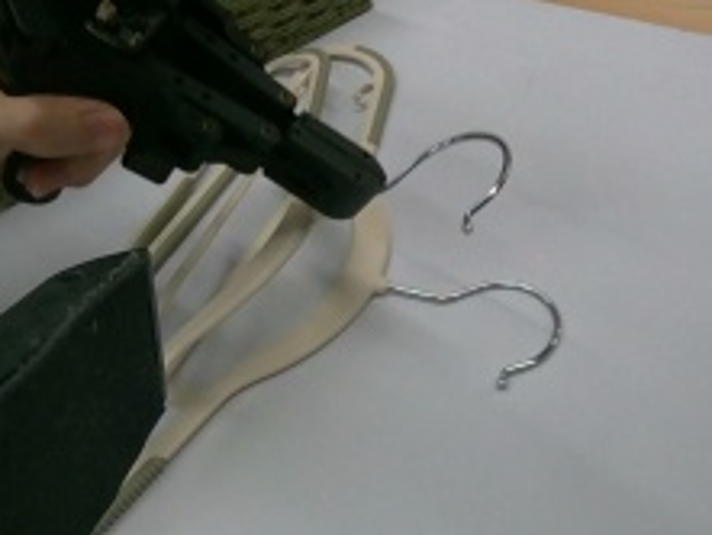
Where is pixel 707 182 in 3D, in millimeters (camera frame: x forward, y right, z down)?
(311, 164, -40)

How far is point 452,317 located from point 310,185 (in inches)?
3.15

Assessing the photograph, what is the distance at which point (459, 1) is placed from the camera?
50.9 cm

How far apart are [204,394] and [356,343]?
0.062 metres

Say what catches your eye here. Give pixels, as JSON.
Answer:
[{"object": "top cream hanger", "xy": [288, 240]}]

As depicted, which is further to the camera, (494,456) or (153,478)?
(153,478)

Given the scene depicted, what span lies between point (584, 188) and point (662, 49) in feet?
0.469

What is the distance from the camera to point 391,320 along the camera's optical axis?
29.1 centimetres

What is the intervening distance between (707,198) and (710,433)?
0.407 ft

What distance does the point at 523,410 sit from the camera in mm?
246

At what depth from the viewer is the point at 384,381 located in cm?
26.9

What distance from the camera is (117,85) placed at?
22.4cm

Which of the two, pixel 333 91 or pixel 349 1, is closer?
pixel 333 91

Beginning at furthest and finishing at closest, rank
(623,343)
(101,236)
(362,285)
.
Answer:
1. (101,236)
2. (362,285)
3. (623,343)

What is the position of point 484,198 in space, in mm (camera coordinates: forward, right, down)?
(336, 63, -34)

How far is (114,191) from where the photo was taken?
16.14 inches

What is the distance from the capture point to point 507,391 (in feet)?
0.832

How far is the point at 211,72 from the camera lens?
25.3 centimetres
